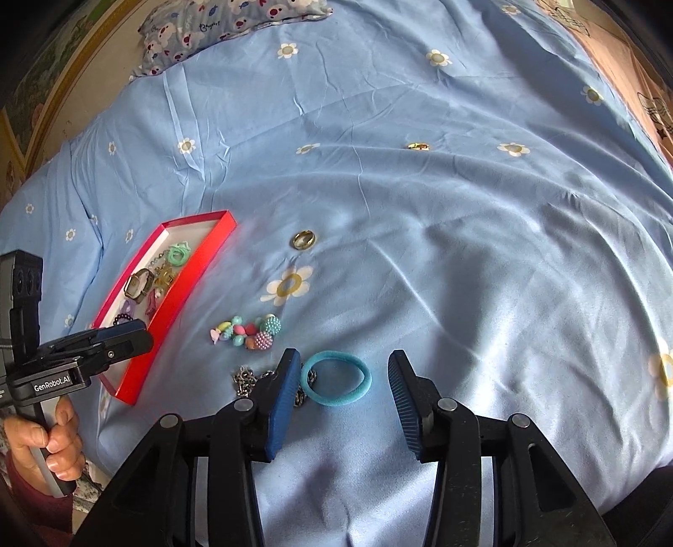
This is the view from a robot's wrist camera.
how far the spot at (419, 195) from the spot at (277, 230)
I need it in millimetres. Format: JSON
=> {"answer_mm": 161}
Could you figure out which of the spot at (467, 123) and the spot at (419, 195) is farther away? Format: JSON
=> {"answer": "spot at (467, 123)"}
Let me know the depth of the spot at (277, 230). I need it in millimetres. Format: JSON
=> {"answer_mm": 288}
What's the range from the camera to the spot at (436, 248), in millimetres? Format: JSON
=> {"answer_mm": 193}
